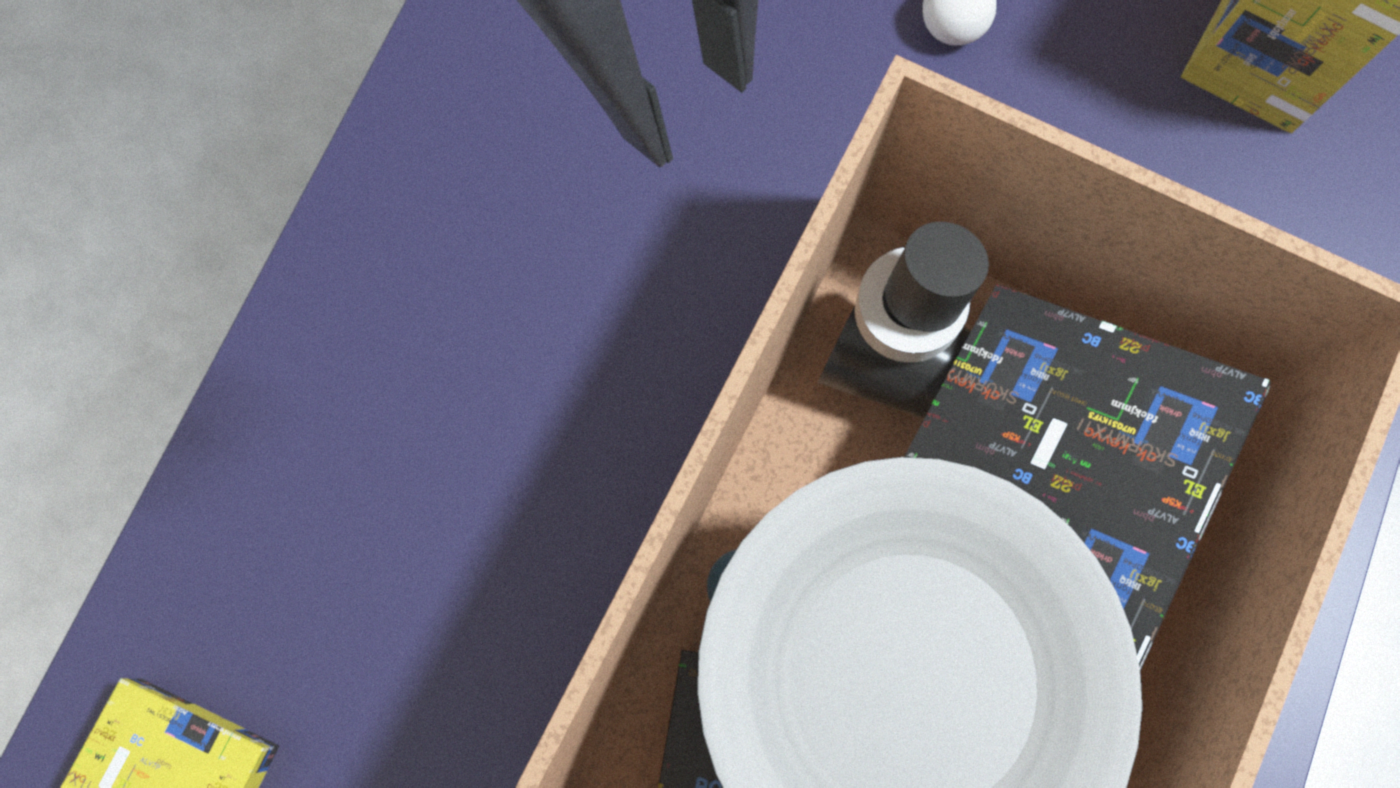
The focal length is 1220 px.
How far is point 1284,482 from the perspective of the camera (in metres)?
0.58

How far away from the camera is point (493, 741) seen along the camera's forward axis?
2.133ft

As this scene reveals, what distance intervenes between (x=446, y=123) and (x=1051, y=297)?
1.215ft

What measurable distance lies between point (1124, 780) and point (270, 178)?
1.30m

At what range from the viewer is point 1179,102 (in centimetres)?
73.9

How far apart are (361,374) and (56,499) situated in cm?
92.5

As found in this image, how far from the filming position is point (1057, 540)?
21.63 inches

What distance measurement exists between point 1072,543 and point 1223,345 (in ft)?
0.58

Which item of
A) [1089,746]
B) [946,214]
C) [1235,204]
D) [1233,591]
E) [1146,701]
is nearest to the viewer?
[1089,746]

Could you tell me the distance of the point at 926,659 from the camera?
1.778 feet

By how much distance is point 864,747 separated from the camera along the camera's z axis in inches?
20.86

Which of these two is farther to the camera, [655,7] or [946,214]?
[655,7]

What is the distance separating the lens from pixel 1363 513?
68.1cm

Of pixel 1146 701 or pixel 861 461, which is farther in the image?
pixel 861 461

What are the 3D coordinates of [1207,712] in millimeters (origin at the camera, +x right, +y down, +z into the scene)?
(224, 141, 539)

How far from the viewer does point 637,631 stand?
2.013ft

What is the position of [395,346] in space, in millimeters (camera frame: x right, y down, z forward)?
(-175, -27, 701)
